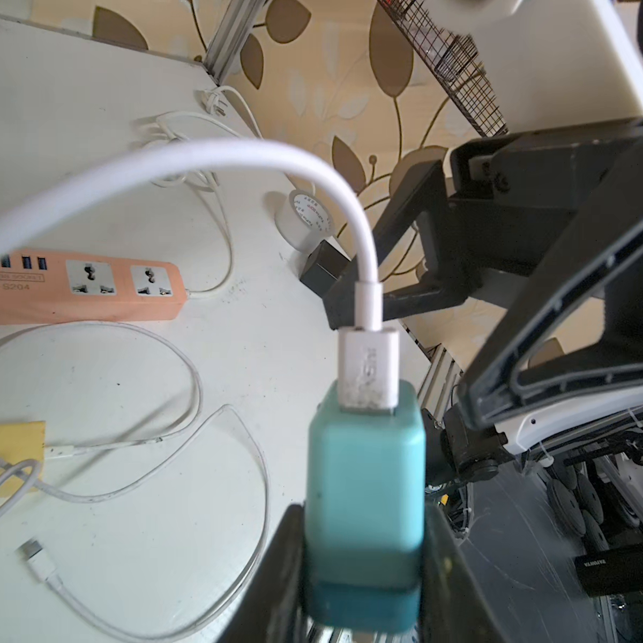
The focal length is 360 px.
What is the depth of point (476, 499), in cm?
58.1
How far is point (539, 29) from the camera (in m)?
0.122
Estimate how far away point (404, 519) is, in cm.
8.4
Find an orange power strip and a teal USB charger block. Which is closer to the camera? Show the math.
Orange power strip: pixel (37, 286), depth ≈ 28.3 cm
Teal USB charger block: pixel (344, 585), depth ≈ 8.5 cm
Comparison: 8.5 < 28.3
Closer: teal USB charger block
